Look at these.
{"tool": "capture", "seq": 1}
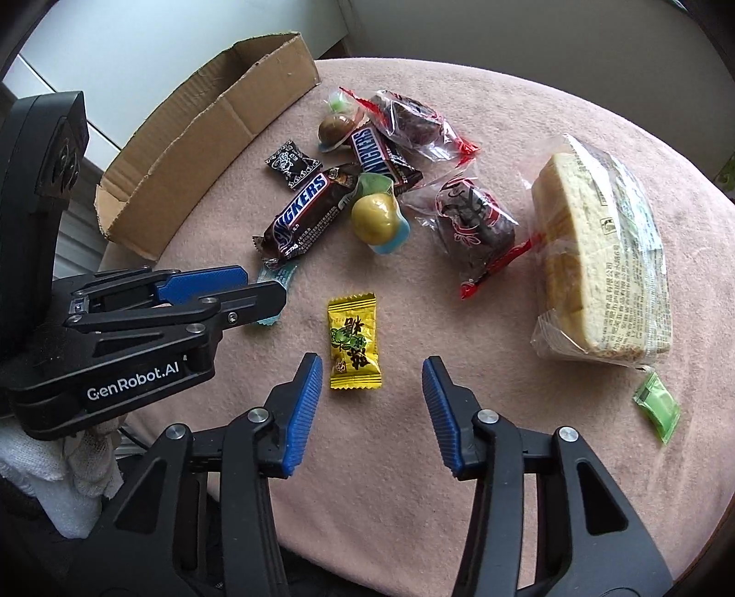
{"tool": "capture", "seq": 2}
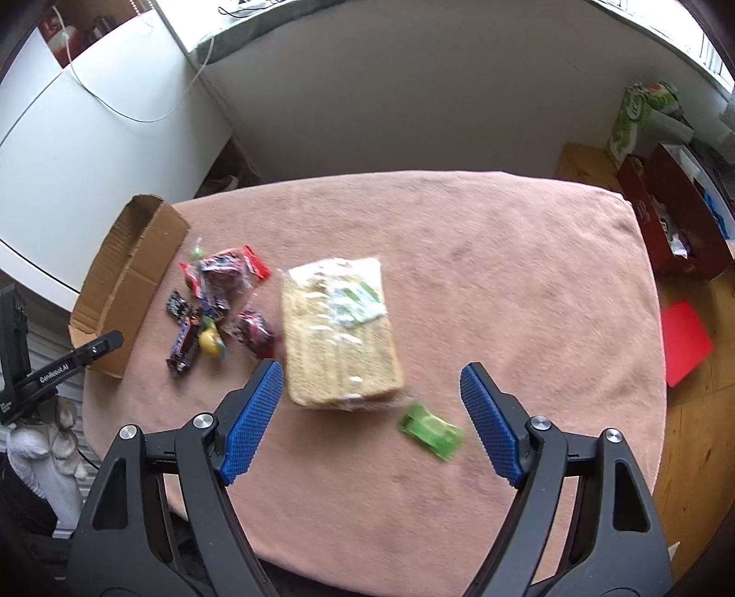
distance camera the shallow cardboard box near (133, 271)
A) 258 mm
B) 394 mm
A) 258 mm

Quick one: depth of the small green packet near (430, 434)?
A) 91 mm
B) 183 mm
B) 183 mm

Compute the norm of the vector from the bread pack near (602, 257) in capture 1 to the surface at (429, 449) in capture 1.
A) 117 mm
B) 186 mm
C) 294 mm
A) 117 mm

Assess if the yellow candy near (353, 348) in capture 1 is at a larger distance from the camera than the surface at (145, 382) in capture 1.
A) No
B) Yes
B) Yes

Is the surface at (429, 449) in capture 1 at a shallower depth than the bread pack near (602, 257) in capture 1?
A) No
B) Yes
A) No

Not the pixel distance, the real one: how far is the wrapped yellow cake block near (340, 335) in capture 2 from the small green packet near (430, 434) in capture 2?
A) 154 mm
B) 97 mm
B) 97 mm

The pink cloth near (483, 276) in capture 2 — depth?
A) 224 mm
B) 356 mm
A) 224 mm

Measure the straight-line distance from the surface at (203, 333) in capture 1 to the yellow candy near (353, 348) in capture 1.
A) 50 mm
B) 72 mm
B) 72 mm

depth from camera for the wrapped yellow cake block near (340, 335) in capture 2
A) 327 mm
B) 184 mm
B) 184 mm

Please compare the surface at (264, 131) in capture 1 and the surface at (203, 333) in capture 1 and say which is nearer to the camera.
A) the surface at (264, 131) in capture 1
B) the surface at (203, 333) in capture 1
B) the surface at (203, 333) in capture 1

